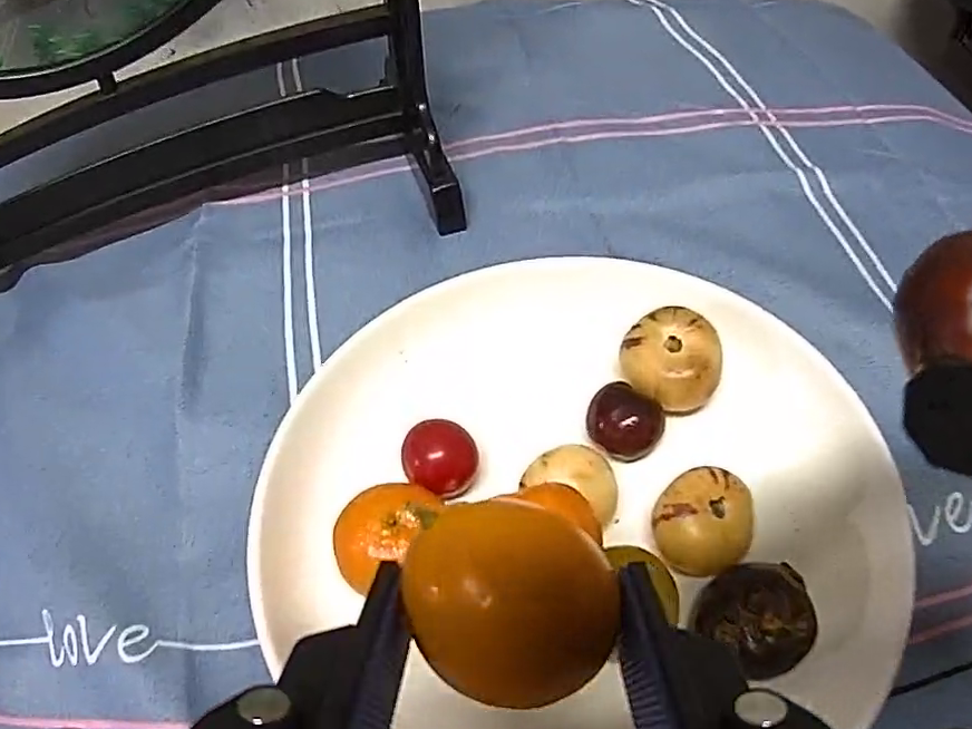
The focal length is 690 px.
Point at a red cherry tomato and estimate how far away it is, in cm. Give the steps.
Location: (438, 453)
Edges: (405, 437), (476, 474)
Apparent span = sqrt((476 - 405)^2 + (474 - 437)^2) = 80 px
True span ≈ 3.1 cm
Depth = focal length * true span / apparent span = 690 * 3.1 / 80 = 26.7 cm
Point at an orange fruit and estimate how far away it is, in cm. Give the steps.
Location: (376, 528)
Edges: (342, 574), (412, 484)
Apparent span = sqrt((412 - 342)^2 + (574 - 484)^2) = 114 px
True span ≈ 4.1 cm
Depth = focal length * true span / apparent span = 690 * 4.1 / 114 = 24.8 cm
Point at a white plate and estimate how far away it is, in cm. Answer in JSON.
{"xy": [506, 352], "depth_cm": 30.8}
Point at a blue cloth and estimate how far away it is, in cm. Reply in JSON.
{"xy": [22, 559], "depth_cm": 26.2}
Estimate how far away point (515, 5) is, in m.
0.51
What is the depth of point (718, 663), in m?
0.09
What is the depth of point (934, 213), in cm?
36.3
